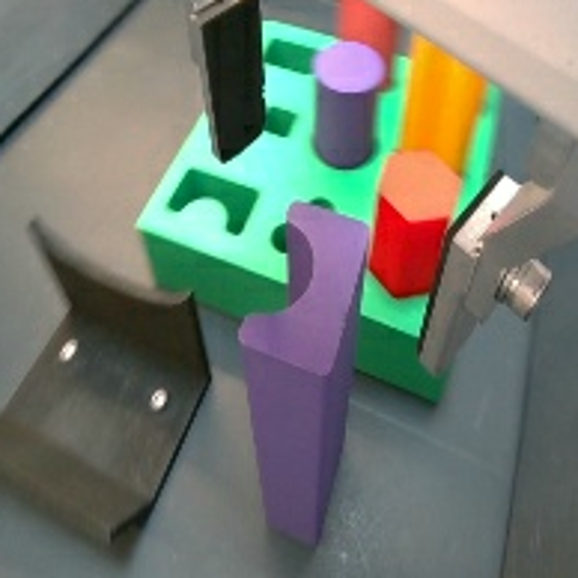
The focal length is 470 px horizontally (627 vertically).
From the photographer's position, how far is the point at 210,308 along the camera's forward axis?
1.184 ft

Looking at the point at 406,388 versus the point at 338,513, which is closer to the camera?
the point at 338,513

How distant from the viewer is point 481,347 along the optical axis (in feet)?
1.110

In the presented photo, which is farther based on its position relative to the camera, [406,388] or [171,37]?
[171,37]

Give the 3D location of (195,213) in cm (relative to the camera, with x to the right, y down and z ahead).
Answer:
(-6.7, -4.1, 34.0)

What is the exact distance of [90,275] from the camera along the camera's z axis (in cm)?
30.6

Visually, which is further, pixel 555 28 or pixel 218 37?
pixel 218 37

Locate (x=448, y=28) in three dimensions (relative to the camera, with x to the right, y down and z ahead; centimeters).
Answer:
(2.6, -3.2, 7.7)

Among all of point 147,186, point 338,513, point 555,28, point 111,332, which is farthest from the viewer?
point 147,186

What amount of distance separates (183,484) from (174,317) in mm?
81

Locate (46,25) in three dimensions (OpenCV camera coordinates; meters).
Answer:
(-0.254, -0.207, 0.503)

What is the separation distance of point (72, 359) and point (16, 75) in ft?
0.883

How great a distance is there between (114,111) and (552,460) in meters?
0.450

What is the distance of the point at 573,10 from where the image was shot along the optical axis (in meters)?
0.063

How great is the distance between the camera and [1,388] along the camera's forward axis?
33.2cm

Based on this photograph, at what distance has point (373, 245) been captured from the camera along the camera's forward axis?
29.9cm

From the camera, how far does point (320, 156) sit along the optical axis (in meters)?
0.365

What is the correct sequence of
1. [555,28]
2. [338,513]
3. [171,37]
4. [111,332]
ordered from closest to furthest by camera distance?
[555,28]
[338,513]
[111,332]
[171,37]

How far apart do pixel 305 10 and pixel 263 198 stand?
30.4cm

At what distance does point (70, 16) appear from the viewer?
0.522m

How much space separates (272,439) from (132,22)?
491mm

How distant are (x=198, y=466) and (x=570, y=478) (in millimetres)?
225

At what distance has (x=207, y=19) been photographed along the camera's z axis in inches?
5.26
